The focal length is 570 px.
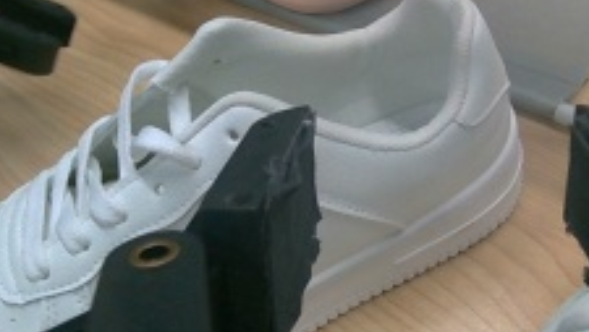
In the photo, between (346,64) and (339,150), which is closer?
(339,150)

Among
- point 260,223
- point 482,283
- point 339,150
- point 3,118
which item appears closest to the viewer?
point 260,223

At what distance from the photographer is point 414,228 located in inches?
8.56

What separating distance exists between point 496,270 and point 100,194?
0.509 ft

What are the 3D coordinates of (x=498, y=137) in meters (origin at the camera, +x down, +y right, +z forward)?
(-0.011, 0.080, 0.214)

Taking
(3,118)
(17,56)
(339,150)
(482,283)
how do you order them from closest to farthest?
(339,150), (482,283), (17,56), (3,118)

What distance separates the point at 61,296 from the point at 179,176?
5.5 cm

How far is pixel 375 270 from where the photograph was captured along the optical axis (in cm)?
22.5

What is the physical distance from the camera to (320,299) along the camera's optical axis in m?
0.23

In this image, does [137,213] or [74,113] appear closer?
[137,213]

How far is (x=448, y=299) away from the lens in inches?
9.16

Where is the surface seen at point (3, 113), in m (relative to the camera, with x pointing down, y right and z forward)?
(-0.036, -0.186, 0.407)

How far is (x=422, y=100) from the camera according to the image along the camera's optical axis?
254mm

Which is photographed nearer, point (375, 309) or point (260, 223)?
point (260, 223)

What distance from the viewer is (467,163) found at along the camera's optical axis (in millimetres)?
207

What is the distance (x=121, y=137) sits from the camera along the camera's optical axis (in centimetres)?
21.4

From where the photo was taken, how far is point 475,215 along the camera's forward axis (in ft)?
0.75

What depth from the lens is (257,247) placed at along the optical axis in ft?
0.24

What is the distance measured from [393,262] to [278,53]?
0.10 m

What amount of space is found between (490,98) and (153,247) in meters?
0.16

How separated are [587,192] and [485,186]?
0.14 metres

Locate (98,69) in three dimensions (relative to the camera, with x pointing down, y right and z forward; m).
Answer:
(-0.068, -0.132, 0.416)
